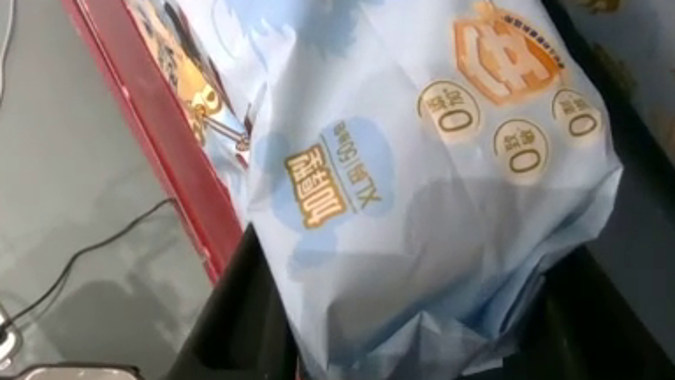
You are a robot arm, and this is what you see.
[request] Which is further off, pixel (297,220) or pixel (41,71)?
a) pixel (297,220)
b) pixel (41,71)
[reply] b
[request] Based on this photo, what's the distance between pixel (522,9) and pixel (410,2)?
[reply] 2.0 cm
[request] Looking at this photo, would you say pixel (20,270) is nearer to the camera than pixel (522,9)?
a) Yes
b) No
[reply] b
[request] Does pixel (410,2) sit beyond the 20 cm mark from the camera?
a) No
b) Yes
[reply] a
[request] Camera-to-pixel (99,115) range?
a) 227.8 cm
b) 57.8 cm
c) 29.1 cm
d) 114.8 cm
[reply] d
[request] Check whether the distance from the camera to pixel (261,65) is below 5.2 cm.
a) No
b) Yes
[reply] a
